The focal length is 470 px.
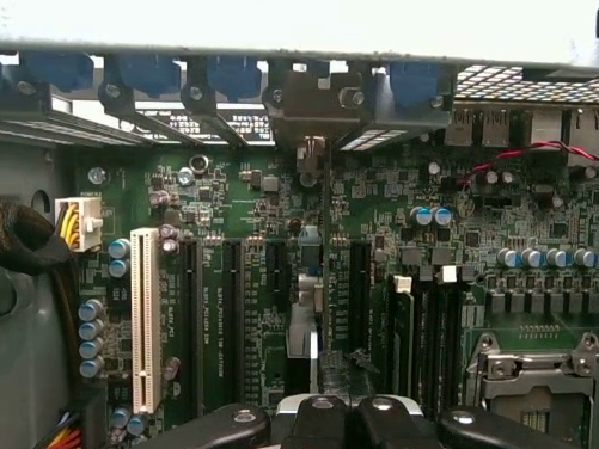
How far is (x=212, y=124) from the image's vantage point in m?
0.14

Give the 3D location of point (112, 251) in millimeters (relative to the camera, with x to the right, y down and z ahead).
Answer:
(-87, 12, 224)

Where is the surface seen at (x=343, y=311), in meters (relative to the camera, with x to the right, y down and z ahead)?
(0.022, 0.043, 0.234)

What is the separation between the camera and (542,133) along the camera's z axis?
0.20 metres

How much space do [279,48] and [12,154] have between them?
15.5 cm

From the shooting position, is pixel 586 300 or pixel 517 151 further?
pixel 586 300

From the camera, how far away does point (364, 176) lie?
9.05 inches

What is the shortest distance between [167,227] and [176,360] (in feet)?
0.21

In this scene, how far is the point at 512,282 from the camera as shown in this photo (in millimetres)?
235

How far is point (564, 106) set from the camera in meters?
0.20

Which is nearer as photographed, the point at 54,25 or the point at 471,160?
the point at 54,25

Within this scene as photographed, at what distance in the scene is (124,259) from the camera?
0.23 m

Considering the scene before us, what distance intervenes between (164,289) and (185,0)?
175 millimetres

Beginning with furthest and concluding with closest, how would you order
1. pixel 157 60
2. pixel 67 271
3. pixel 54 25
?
pixel 67 271
pixel 157 60
pixel 54 25

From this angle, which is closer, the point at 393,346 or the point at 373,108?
the point at 373,108

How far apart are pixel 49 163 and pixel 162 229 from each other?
57mm

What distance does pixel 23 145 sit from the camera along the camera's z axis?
0.19m

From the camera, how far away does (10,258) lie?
0.543 ft

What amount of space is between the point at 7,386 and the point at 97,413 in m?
0.05

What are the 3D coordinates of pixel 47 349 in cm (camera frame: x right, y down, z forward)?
(-11.3, 5.6, 21.5)

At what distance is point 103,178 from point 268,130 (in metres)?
0.08

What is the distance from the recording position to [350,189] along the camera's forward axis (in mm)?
230

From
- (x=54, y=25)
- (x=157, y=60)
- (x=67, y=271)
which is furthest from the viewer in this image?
(x=67, y=271)
